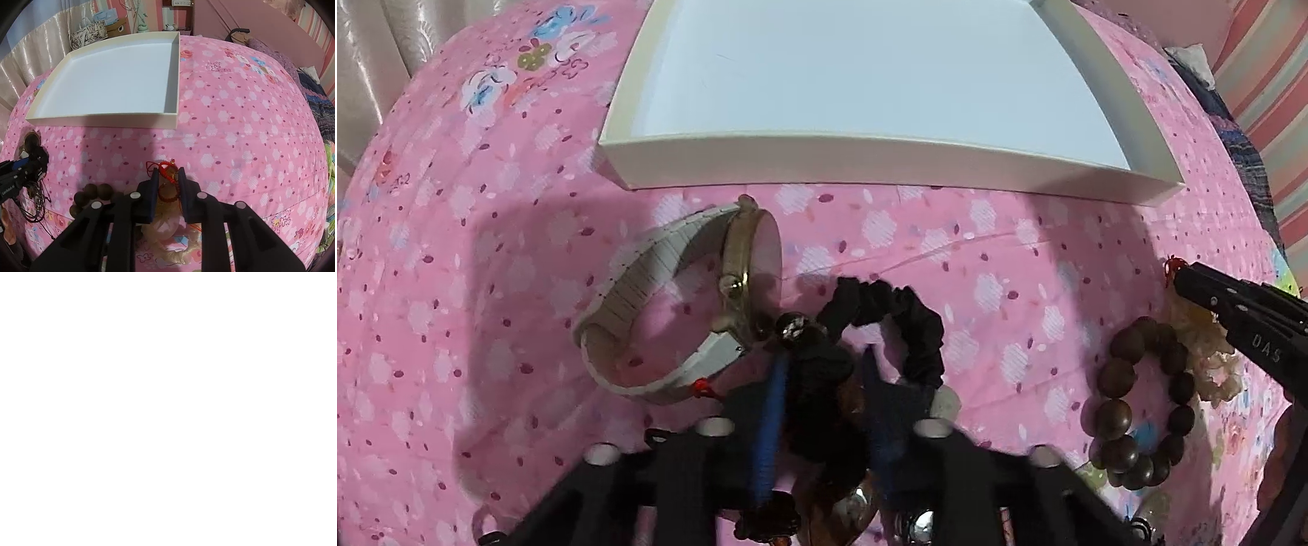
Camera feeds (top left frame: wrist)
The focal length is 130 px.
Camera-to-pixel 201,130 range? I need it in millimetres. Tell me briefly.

The camera is 154 millimeters from pixel 201,130.

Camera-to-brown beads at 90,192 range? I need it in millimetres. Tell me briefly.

The camera is 116 millimeters from the brown beads at 90,192.

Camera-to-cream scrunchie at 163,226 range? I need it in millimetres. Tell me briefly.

The camera is 87 millimeters from the cream scrunchie at 163,226.

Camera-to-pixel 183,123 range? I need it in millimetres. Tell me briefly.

The camera is 160 millimeters from pixel 183,123.

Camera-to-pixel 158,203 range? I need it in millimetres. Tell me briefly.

The camera is 98 millimeters from pixel 158,203.

